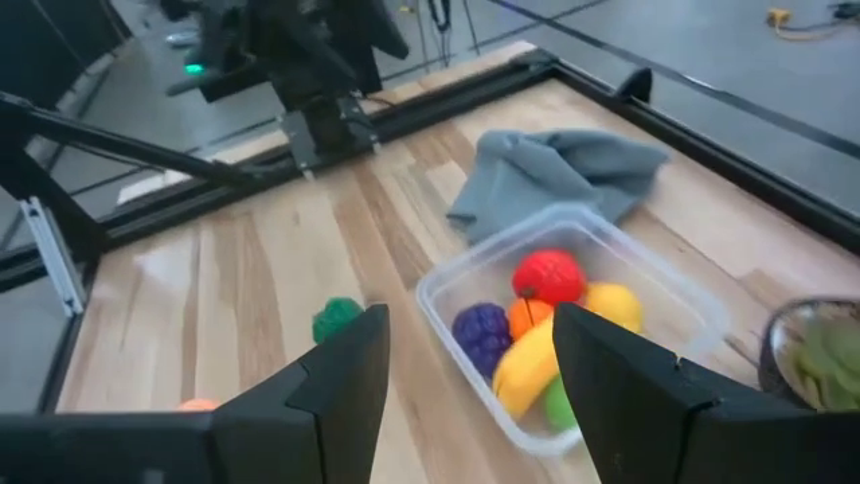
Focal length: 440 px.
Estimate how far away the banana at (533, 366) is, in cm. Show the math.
Real span ≈ 3.4 cm
Edges: (510, 347), (550, 381)
Span in pixels = √((550 − 510)² + (381 − 347)²) = 52 px
Depth = focal length × real span / span in pixels = 440 × 3.4 / 52 = 28.8 cm
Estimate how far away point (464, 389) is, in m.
0.36
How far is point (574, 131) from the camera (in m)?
0.45
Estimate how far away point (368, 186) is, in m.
0.59
